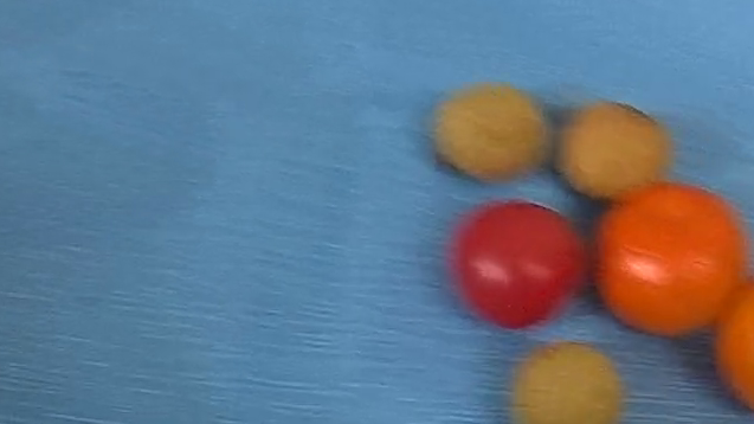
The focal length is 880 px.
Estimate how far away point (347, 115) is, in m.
0.23
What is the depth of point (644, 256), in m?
0.20
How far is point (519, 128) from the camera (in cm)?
21.2
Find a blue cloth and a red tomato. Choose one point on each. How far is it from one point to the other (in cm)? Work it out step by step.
Blue cloth: pixel (63, 146), depth ≈ 21.3 cm
Red tomato: pixel (519, 264), depth ≈ 20.0 cm
Offset in the image plane ≈ 11.9 cm
Depth offset = 21.3 - 20.0 = 1.3 cm
Distance = √(offset in the image plane² + depth offset²) = √(11.9² + 1.3²) = 12.0 cm
